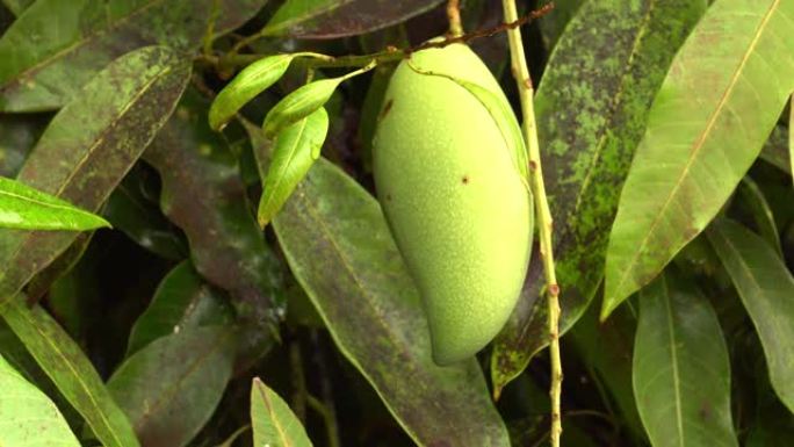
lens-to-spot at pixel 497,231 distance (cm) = 90
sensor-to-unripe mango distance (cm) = 90
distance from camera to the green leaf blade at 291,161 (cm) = 85
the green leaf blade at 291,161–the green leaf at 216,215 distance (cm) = 22
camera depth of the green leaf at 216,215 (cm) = 106
